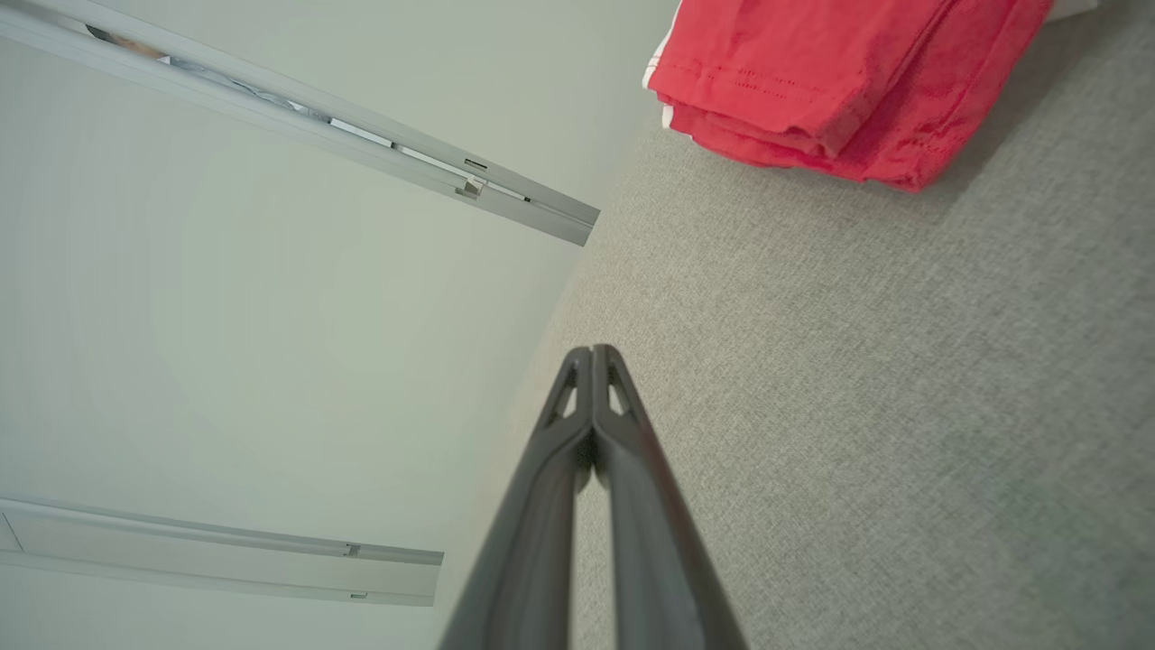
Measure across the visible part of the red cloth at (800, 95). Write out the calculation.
Physical span: about 13.8 cm
Opposite edges: (659, 95), (996, 95)
Span in pixels = 996 - 659 = 337 px
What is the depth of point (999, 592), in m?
0.113
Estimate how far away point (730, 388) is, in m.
0.211
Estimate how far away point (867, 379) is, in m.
0.157
